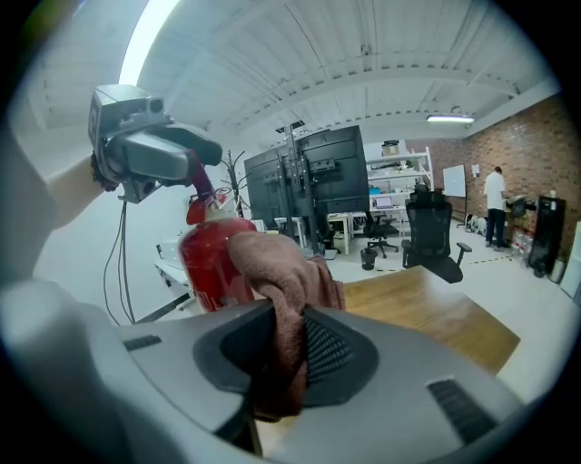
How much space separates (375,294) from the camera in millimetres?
471

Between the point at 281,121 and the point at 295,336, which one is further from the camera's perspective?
the point at 281,121

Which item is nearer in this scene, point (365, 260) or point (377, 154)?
point (365, 260)

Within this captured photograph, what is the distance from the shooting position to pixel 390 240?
8.213 ft

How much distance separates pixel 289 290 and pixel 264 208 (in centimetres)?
134.4

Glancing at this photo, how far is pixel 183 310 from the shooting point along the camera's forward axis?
4.859 feet

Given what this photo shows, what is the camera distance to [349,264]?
2085mm

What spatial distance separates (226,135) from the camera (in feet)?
7.260

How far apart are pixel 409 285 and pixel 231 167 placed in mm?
1545

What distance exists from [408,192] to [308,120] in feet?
9.034

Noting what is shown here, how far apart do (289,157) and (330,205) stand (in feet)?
1.741

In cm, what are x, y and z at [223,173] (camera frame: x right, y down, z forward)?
(-117.0, -101.0, 221.5)

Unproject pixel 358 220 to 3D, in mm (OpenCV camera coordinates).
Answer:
(1722, -230, 3206)

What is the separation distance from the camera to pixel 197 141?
115mm

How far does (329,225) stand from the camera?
2.384 m

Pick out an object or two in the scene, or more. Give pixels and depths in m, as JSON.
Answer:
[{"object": "bunched brown cloth", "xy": [282, 271], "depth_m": 0.105}]

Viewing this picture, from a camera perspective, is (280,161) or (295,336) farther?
(280,161)

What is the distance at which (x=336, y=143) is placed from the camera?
95.9cm
